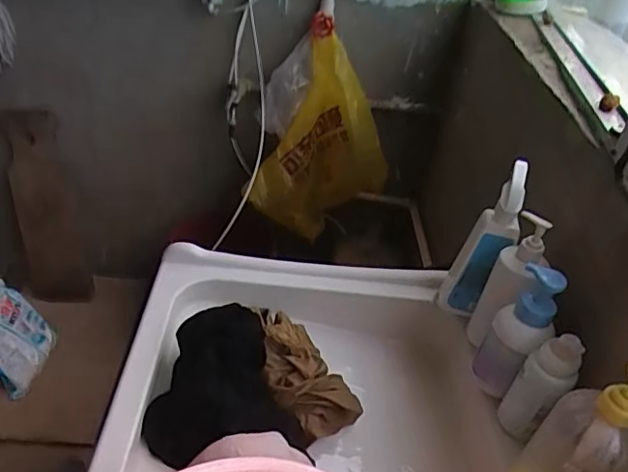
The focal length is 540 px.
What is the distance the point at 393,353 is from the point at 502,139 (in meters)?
0.822

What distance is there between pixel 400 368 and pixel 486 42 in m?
0.840

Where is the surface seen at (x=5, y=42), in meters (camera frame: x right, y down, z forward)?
(-0.863, -0.541, 1.498)

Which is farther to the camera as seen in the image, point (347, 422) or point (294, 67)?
point (294, 67)

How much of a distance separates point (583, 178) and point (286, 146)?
90.4 centimetres

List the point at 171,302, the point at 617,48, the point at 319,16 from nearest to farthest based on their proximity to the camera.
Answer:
the point at 171,302
the point at 617,48
the point at 319,16

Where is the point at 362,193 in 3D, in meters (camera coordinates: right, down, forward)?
(0.155, -0.133, 1.703)

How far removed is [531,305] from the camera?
2.285ft

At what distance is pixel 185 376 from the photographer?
682mm

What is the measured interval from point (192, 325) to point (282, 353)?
134mm

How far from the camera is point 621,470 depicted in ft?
1.641

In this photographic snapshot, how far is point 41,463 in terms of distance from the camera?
1462 mm

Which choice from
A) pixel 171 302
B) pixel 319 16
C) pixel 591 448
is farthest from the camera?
pixel 319 16

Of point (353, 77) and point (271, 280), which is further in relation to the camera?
point (353, 77)

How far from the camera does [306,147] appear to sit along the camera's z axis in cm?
157.3

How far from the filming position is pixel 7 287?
5.580 ft

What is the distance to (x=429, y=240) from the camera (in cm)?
174.1

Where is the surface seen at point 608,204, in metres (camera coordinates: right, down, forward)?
(0.397, -0.042, 0.726)

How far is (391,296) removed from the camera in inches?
36.52

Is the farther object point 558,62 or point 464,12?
point 464,12

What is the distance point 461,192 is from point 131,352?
46.12 inches

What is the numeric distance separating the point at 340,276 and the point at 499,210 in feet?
0.973

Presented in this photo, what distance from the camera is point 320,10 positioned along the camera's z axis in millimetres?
1380
